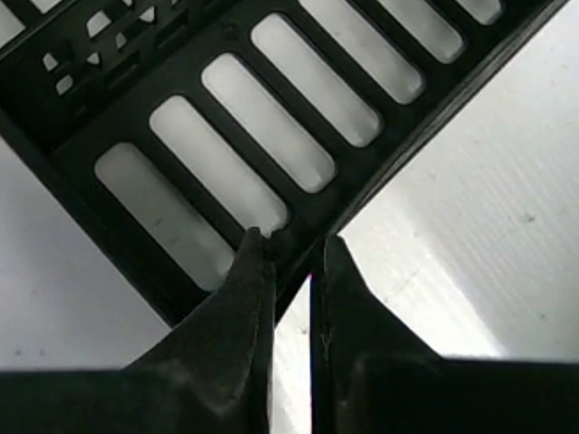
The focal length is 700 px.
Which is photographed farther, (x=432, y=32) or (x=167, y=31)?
(x=432, y=32)

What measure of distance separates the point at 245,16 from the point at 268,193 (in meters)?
0.06

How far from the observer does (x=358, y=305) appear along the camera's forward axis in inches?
4.10

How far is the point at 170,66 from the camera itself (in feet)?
0.78

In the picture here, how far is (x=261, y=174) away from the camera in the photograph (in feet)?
0.78

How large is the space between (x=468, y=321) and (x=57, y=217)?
141 millimetres

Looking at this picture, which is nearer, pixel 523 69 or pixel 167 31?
pixel 167 31

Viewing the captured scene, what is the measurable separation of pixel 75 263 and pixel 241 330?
14.5 cm

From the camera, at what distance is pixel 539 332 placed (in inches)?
9.65

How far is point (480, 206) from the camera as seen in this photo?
0.25 metres

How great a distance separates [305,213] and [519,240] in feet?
0.26

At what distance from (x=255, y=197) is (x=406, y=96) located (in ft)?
0.22

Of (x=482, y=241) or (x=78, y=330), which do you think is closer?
(x=78, y=330)

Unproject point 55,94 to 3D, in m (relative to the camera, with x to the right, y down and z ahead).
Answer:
(-0.067, -0.035, 0.198)

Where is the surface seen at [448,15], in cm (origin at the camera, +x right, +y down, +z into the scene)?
(6.0, -7.6, 25.5)

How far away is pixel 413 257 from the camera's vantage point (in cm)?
24.2

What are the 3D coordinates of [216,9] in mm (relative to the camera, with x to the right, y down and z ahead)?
(-25, -72, 236)

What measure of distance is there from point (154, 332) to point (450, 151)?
12.0 cm

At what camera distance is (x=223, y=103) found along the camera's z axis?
24.0 cm

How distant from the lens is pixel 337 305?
0.10 metres

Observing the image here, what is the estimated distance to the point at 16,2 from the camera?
0.768ft
